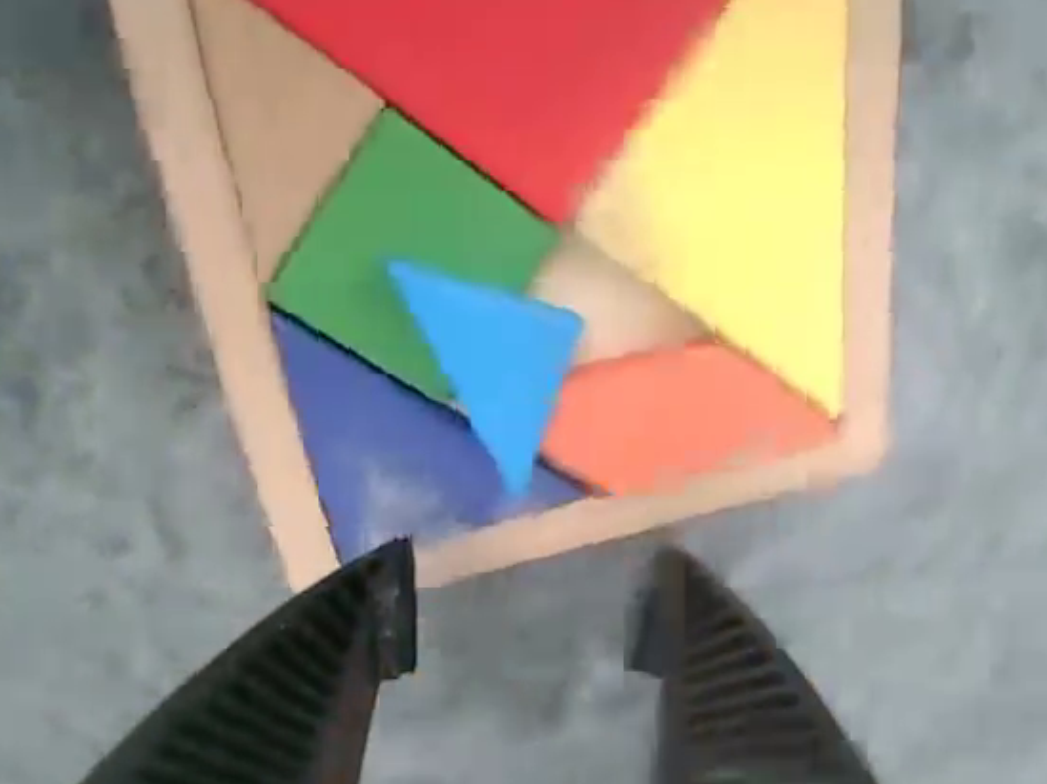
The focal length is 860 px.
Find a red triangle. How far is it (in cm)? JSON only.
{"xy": [512, 52], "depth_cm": 13.4}
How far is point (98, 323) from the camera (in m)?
0.144
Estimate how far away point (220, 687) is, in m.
0.094
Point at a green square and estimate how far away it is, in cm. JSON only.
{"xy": [388, 245], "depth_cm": 14.0}
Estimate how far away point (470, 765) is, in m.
0.191
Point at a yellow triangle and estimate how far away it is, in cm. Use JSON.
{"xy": [759, 226], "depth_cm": 15.4}
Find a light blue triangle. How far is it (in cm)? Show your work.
Location: (492, 350)
Endpoints: (449, 382), (574, 312)
Apparent size = sqrt((574 - 449)^2 + (382 - 312)^2) = 143 px
Physical size: about 2.4 cm
Depth = focal length * physical size / apparent size = 860 * 2.4 / 143 = 14.4 cm
